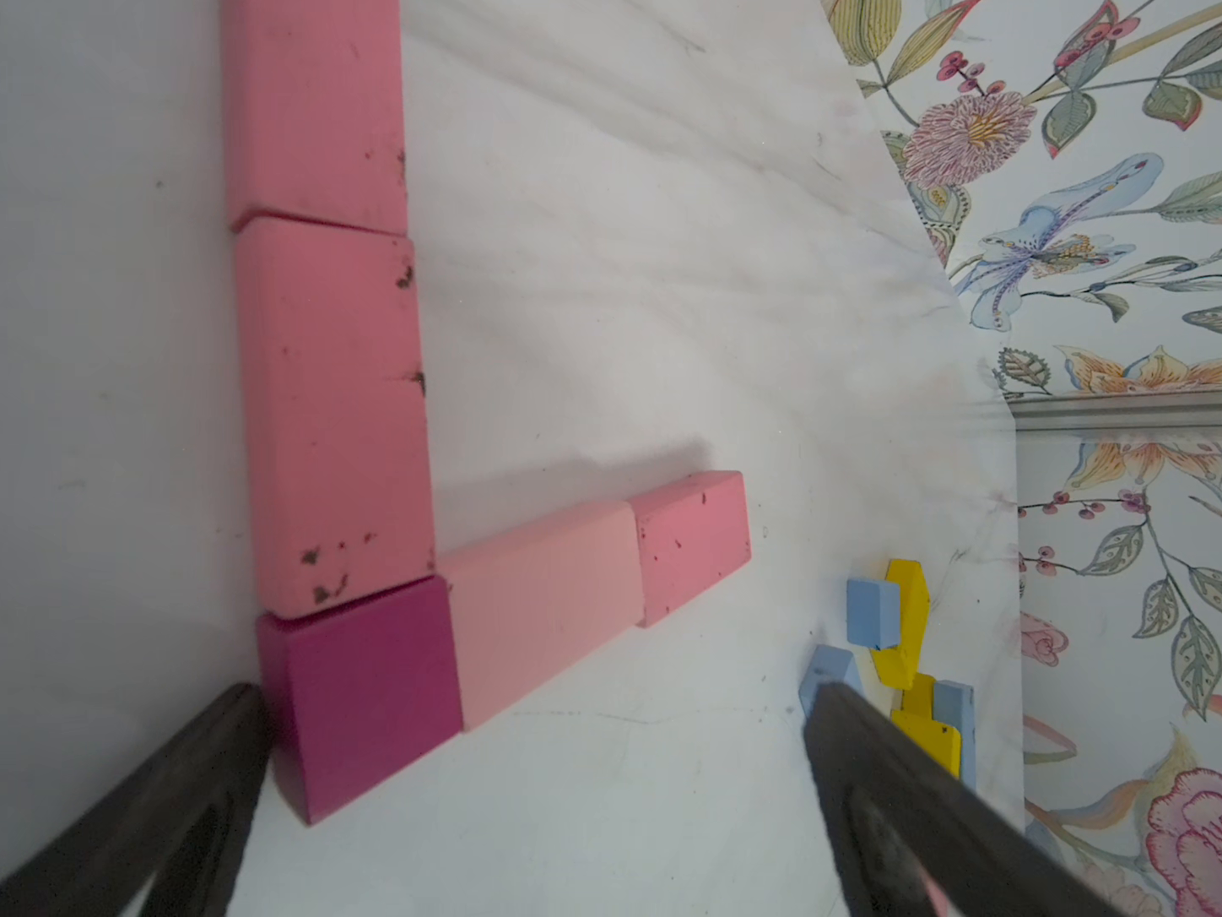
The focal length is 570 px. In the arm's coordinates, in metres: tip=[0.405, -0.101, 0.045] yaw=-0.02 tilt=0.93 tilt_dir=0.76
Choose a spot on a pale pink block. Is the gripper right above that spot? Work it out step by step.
Pale pink block: at (544, 584)
Going straight down, the gripper lands at: (465, 686)
Gap right in the picture ≈ 0.021 m
Gap up in the picture ≈ 0.015 m
Picture right, in the arm's axes = (cos(yaw), sin(yaw)) = (cos(-0.02), sin(-0.02)) = (1.000, -0.020)
Picture up, in the arm's axes = (-sin(yaw), cos(yaw)) = (0.020, 1.000)
Move = gap right × picture right + gap up × picture up = 0.021 × (1.000, -0.020) + 0.015 × (0.020, 1.000) = (0.021, 0.015) m
Target = tip + move = (0.405, -0.101) + (0.021, 0.015) = (0.426, -0.086) m
Length of the move = √(0.021² + 0.015²) = 0.026 m
Lined up (within 0.02 m)? 0.026 ≥ 0.02, so no
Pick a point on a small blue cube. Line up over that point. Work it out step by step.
Small blue cube: at (871, 598)
Going straight down, the gripper lands at: (465, 686)
Gap right in the picture ≈ 0.244 m
Gap up in the picture ≈ -0.018 m, ignoring height (the point only appears above the landing spot because of the viewpoint)
Picture right, in the arm's axes = (cos(yaw), sin(yaw)) = (cos(-0.02), sin(-0.02)) = (1.000, -0.020)
Picture up, in the arm's axes = (-sin(yaw), cos(yaw)) = (0.020, 1.000)
Move = gap right × picture right + gap up × picture up = 0.244 × (1.000, -0.020) + (-0.018) × (0.020, 1.000) = (0.244, -0.023) m
Target = tip + move = (0.405, -0.101) + (0.244, -0.023) = (0.649, -0.124) m
Length of the move = √(0.244² + (-0.023)²) = 0.245 m
Already lined up (within 0.02 m)? 0.245 ≥ 0.02, so no
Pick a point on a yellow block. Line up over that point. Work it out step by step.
Yellow block: at (894, 661)
Going straight down, the gripper lands at: (465, 686)
Gap right in the picture ≈ 0.275 m
Gap up in the picture ≈ -0.053 m, ignoring height (the point only appears above the landing spot because of the viewpoint)
Picture right, in the arm's axes = (cos(yaw), sin(yaw)) = (cos(-0.02), sin(-0.02)) = (1.000, -0.020)
Picture up, in the arm's axes = (-sin(yaw), cos(yaw)) = (0.020, 1.000)
Move = gap right × picture right + gap up × picture up = 0.275 × (1.000, -0.020) + (-0.053) × (0.020, 1.000) = (0.274, -0.058) m
Target = tip + move = (0.405, -0.101) + (0.274, -0.058) = (0.679, -0.159) m
Length of the move = √(0.274² + (-0.058)²) = 0.280 m
Already lined up (within 0.02 m)? 0.280 ≥ 0.02, so no
